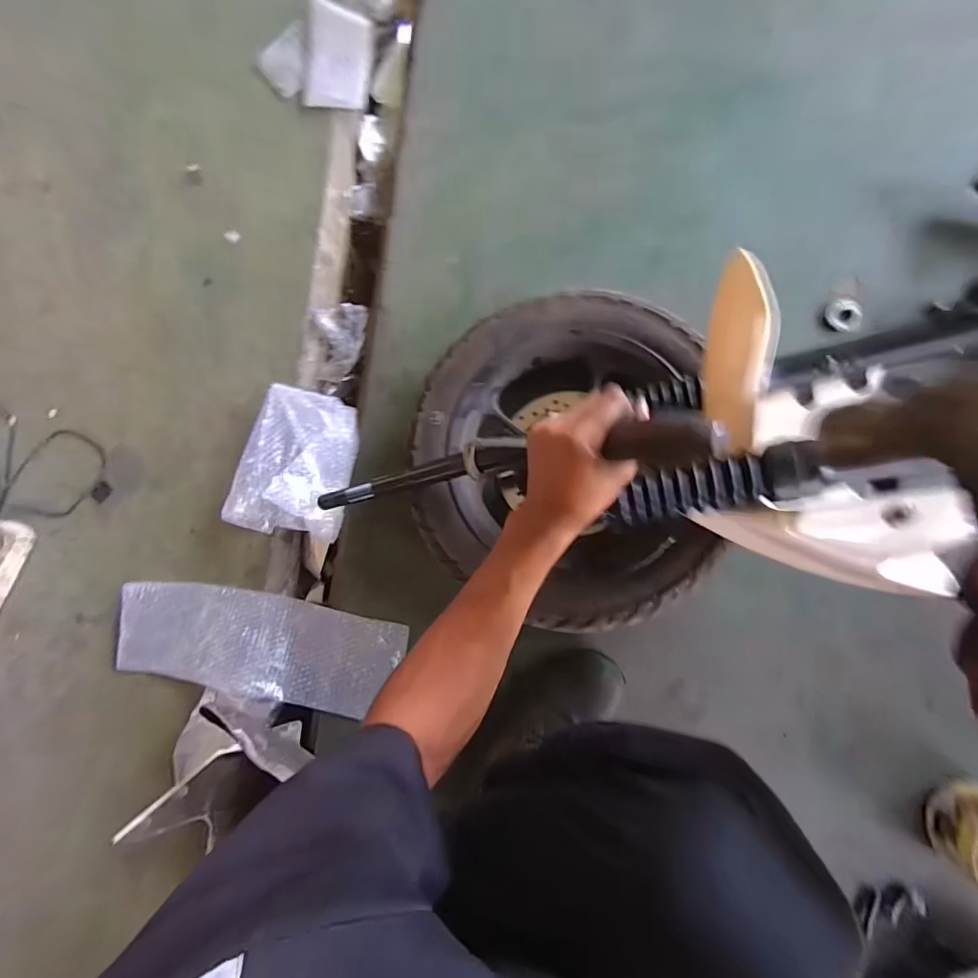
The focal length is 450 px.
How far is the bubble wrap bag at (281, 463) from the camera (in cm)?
70.2
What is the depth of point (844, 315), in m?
0.625
